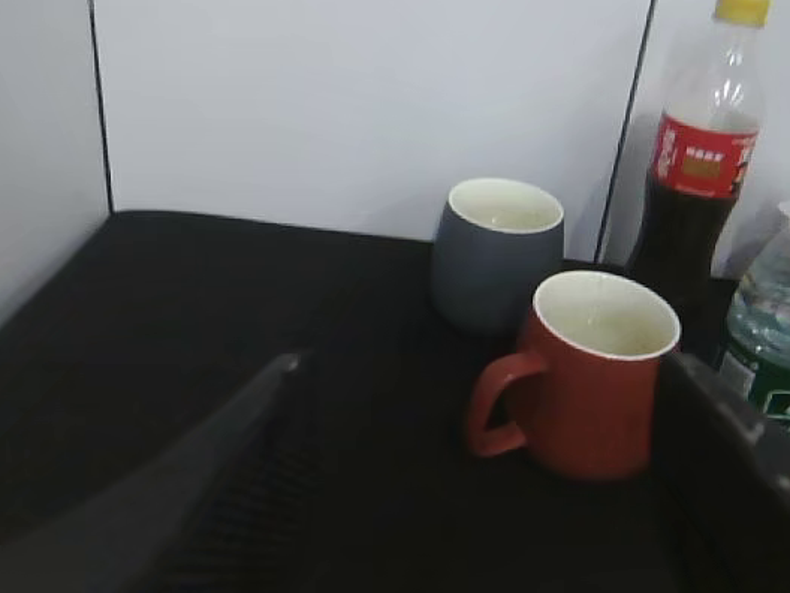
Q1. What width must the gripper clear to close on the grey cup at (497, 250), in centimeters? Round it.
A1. 8cm

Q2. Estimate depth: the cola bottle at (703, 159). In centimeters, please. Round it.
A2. 47cm

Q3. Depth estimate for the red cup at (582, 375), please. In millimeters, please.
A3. 359mm

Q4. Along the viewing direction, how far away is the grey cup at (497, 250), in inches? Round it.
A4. 18in

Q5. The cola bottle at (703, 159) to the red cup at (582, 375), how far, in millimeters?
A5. 181mm

